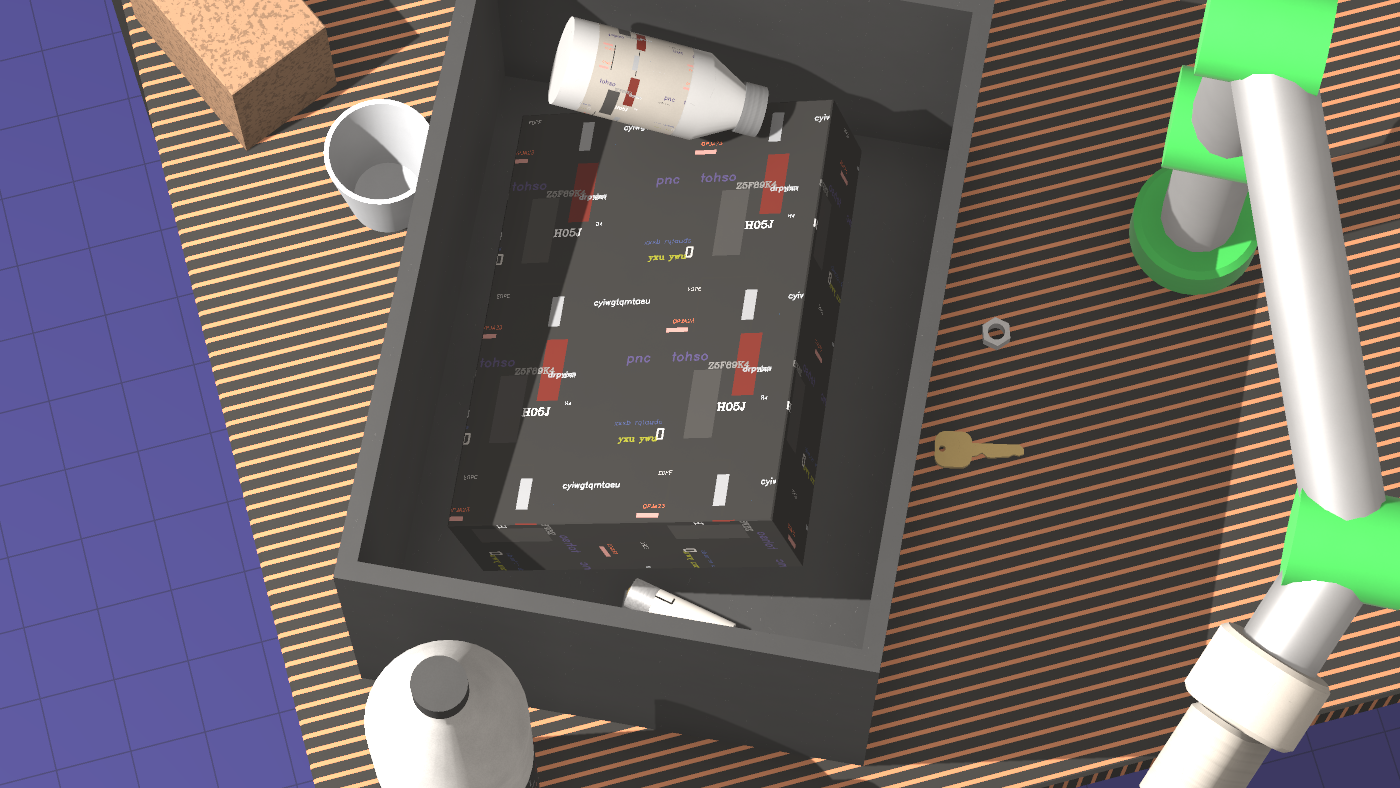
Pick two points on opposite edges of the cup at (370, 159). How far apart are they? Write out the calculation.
Real size ≈ 7.4 cm
Opposite edges: (358, 219), (384, 99)
Size in pixels = √((384 − 358)² + (219 − 99)²) = 123 px
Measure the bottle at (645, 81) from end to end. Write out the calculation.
Real size ≈ 12.5 cm
Opposite edges: (555, 58), (764, 113)
Size in pixels = √((764 − 555)² + (113 − 58)²) = 216 px
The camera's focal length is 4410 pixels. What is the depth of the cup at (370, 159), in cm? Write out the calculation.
Distance = focal length × real size / size in pixels = 4410 × 7.4 / 123 = 265.3 cm
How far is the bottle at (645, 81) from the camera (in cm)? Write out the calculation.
Distance = focal length × real size / size in pixels = 4410 × 12.5 / 216 = 255.2 cm
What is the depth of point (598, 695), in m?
2.535
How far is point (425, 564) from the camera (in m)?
2.617
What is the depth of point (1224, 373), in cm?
265.8
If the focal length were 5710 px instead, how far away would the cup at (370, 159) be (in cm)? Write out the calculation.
Distance = focal length × real size / size in pixels = 5710 × 7.4 / 123 = 343.5 cm
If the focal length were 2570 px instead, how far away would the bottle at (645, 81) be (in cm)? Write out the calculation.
Distance = focal length × real size / size in pixels = 2570 × 12.5 / 216 = 148.7 cm
